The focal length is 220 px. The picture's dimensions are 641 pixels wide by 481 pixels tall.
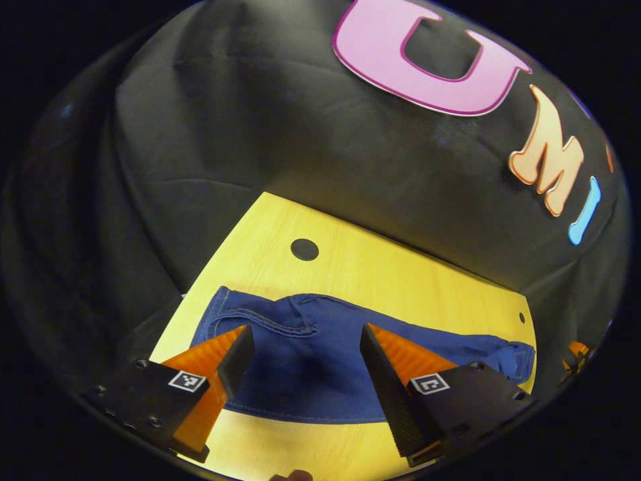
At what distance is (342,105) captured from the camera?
0.268 m

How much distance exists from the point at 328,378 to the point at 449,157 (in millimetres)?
420

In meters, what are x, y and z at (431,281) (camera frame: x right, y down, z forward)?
(0.260, 0.108, 0.446)

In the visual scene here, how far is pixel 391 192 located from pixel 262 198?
27.4 centimetres

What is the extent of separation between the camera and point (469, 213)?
1.184ft

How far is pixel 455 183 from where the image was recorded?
1.056 ft

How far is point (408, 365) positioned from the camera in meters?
0.086

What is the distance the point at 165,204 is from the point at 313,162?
0.399 metres

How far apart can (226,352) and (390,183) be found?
0.378m

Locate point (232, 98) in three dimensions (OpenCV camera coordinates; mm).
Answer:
(-153, -290, 277)

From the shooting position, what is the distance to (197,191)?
44.5cm

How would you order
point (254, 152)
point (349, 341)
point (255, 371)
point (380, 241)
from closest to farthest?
point (255, 371), point (349, 341), point (254, 152), point (380, 241)

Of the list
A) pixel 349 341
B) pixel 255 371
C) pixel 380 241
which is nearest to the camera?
pixel 255 371

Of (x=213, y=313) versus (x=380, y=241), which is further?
(x=380, y=241)

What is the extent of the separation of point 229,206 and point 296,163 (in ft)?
0.753

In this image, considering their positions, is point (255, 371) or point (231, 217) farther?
point (231, 217)

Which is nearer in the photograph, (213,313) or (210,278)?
(213,313)

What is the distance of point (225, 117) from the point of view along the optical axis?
1.020 feet

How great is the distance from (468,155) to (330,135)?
24.2 cm

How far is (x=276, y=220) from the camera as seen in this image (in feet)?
1.384

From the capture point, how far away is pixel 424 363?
0.281ft

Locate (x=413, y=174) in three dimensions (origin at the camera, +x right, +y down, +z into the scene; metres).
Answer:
(0.165, -0.133, 0.336)

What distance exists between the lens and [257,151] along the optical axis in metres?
0.372
